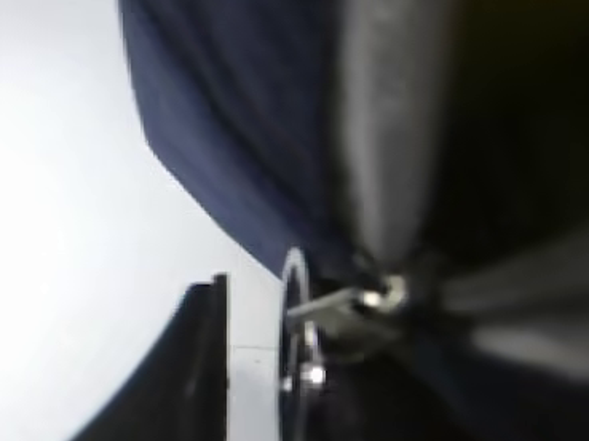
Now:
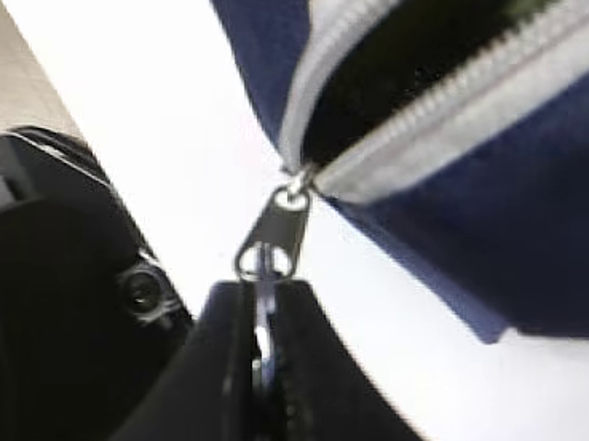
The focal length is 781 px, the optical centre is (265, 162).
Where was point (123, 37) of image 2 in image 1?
out of view
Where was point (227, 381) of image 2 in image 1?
on the gripper
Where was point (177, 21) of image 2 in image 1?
[62, 141]
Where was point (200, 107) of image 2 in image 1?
[70, 266]
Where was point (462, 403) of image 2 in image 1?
out of view
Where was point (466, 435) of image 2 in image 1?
out of view
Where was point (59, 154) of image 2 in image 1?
out of view
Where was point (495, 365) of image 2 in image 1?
out of view
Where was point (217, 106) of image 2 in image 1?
[98, 267]
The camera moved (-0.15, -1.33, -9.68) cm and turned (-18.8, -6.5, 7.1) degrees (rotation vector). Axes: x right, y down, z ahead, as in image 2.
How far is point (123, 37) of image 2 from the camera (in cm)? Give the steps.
In image 1: out of view, so can't triangulate
Estimated depth ≈ 29.4 cm
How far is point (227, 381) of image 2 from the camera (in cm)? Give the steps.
In image 1: it moves with the camera, so can't triangulate
Estimated depth ≈ 8.7 cm
